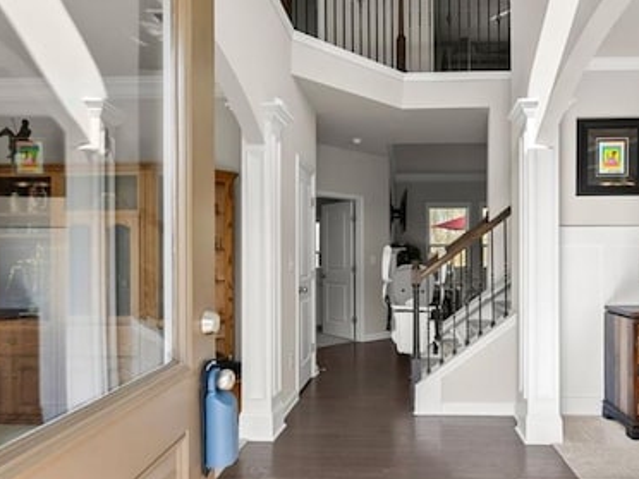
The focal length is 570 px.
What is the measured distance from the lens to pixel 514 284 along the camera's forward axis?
392 centimetres

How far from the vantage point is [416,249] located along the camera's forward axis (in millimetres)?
9129

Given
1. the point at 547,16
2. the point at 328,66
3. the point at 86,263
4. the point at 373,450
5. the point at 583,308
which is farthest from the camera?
the point at 328,66

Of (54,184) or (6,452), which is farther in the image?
(54,184)

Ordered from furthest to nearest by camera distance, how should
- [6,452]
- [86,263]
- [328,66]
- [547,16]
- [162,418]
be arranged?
[328,66] > [547,16] > [86,263] > [162,418] > [6,452]

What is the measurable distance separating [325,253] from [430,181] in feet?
9.58

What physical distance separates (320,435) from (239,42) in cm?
240

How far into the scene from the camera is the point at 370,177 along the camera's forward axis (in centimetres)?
758

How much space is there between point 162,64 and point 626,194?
361 cm

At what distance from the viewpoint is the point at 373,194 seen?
7.63 m

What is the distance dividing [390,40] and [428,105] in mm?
1613

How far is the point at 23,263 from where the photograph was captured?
50.1 inches

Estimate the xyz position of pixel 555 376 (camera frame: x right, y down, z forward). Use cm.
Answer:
(147, 85, 338)

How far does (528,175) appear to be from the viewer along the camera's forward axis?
346 cm

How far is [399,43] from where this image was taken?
18.0ft

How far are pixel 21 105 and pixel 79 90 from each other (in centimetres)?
13

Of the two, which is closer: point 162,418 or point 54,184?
point 162,418

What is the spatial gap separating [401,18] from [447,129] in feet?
4.20

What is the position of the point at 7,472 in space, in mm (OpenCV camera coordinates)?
(-344, 262, 685)

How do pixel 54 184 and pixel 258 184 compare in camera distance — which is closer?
pixel 54 184

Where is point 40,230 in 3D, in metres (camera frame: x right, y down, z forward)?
(-0.62, -0.02, 1.38)

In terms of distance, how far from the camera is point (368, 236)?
7.62 metres

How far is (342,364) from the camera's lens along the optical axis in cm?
594
